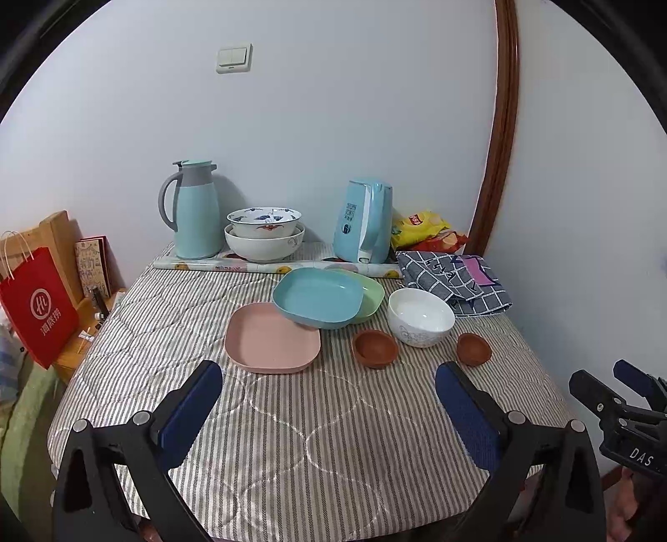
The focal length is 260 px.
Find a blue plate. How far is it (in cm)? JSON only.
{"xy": [316, 298], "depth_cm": 44.0}
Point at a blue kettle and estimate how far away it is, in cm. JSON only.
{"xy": [362, 236], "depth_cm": 56.9}
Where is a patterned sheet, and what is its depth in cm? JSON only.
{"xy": [334, 450], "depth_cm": 25.8}
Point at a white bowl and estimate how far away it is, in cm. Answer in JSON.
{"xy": [420, 319], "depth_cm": 44.9}
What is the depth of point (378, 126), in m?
0.57
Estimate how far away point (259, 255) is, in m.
0.53
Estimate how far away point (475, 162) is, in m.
0.65
